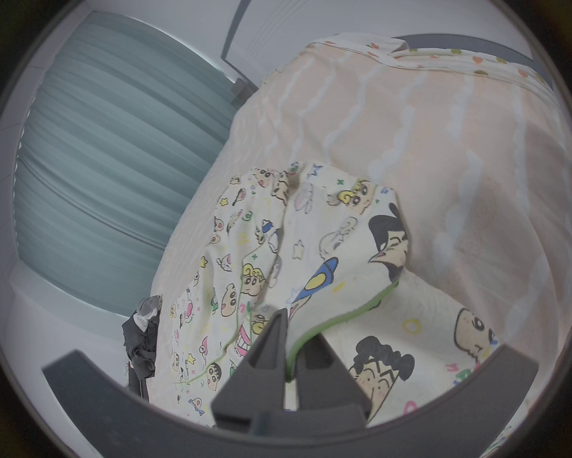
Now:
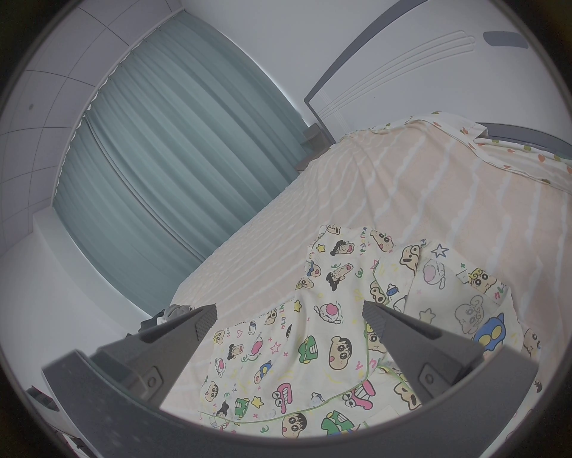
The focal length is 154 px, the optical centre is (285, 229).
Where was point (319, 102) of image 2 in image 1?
[235, 55]
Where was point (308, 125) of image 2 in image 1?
[234, 82]
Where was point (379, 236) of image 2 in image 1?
[261, 172]
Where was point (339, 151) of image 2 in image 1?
[250, 100]
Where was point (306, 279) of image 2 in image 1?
[214, 235]
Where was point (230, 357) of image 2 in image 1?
[180, 326]
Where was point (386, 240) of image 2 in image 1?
[267, 175]
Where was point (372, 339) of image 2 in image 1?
[246, 282]
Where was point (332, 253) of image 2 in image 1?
[233, 204]
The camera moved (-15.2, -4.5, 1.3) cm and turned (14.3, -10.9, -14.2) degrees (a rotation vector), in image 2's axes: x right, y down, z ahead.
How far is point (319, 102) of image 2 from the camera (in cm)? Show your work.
In image 1: (235, 55)
Lens distortion: too large to triangulate
Depth ≈ 86.1 cm
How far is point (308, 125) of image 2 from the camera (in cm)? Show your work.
In image 1: (234, 82)
Lens distortion: too large to triangulate
Depth ≈ 129.6 cm
